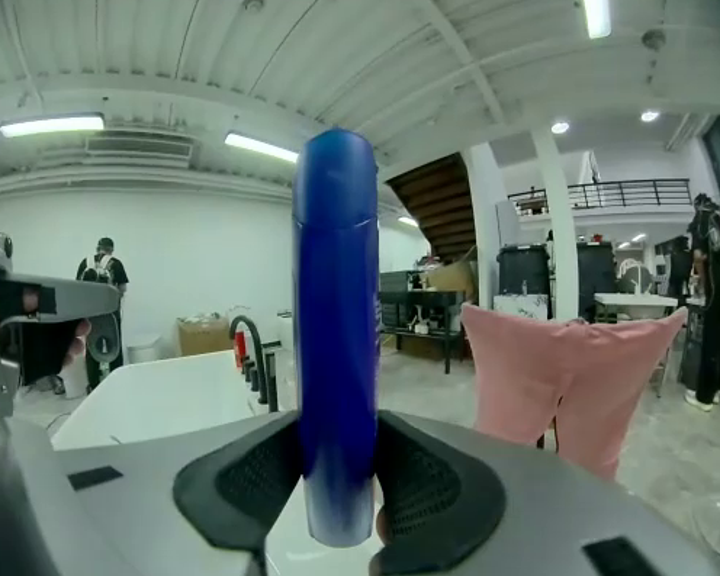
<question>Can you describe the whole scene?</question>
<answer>A gripper with dark finger pads is holding a tall blue container in a large room with white walls and a pale ceiling. Behind it are a white basin with a black faucet, a draped pink cloth-like item, and a black workbench near some stairs. People stand on the left and right sides of the room.</answer>
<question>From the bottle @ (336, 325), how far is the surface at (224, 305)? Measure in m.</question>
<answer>3.49 m</answer>
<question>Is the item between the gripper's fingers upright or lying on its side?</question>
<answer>Upright</answer>
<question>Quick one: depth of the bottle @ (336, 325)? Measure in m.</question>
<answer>0.08 m</answer>
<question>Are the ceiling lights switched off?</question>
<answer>No, they are on.</answer>
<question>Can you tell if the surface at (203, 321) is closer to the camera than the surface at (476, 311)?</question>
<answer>nope</answer>
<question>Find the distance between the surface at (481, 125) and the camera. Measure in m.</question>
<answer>2.09 m</answer>
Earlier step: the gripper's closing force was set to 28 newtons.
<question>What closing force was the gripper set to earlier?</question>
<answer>28 newtons</answer>
